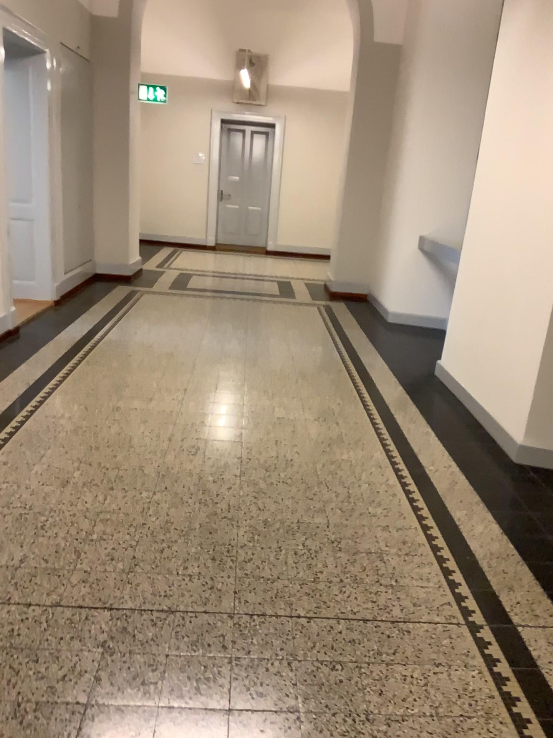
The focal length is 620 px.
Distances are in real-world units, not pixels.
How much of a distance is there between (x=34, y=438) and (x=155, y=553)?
125 centimetres

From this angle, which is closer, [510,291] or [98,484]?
[98,484]

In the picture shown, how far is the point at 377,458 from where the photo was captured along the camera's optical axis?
11.2 ft

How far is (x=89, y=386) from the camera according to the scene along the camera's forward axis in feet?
13.4

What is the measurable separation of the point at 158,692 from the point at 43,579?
2.26 ft

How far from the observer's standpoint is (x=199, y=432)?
3.54m

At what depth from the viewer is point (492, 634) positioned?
6.97ft

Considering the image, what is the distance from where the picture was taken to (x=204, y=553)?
244cm

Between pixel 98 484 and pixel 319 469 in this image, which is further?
pixel 319 469

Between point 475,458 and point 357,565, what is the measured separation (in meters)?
1.31

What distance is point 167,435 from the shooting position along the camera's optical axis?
11.4 ft

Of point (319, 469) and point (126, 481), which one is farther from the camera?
point (319, 469)

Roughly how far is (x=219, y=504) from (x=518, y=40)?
3294 millimetres

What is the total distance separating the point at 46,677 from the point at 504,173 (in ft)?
11.9

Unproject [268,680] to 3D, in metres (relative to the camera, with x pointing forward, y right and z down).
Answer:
(1.86, -0.03, 0.94)

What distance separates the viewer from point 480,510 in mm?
2928

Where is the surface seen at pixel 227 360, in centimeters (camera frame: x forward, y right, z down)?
(488, -40, -5)

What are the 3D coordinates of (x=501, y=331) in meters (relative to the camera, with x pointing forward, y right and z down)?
(3.85, 1.40, -0.22)

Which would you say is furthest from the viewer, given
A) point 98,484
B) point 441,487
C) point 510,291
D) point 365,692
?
point 510,291

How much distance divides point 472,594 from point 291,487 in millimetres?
1005

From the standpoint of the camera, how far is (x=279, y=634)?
2.05 m

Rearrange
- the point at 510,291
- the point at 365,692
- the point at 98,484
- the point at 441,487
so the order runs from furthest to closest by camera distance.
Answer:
the point at 510,291 → the point at 441,487 → the point at 98,484 → the point at 365,692

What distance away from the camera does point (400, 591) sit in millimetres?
2320
